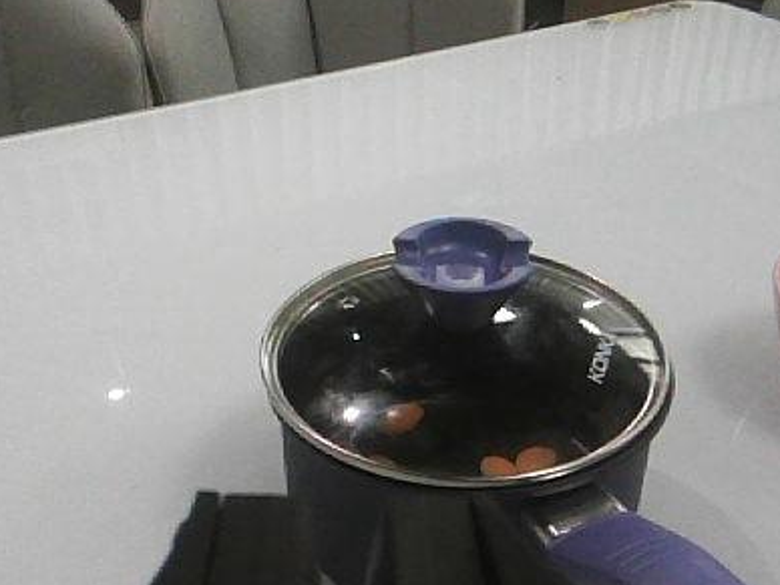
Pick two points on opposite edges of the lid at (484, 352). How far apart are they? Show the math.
True size: about 17.0 cm
Endpoints: (262, 352), (664, 352)
Size in pixels = 664 - 262 = 402 px
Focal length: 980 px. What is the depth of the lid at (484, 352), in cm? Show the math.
Distance = focal length * true size / size in pixels = 980 * 17.0 / 402 = 41.4 cm
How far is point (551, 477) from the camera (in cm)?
35.8
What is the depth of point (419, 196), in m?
0.75
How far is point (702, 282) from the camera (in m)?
0.63
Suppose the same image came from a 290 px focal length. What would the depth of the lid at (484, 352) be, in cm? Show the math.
Distance = focal length * true size / size in pixels = 290 * 17.0 / 402 = 12.3 cm
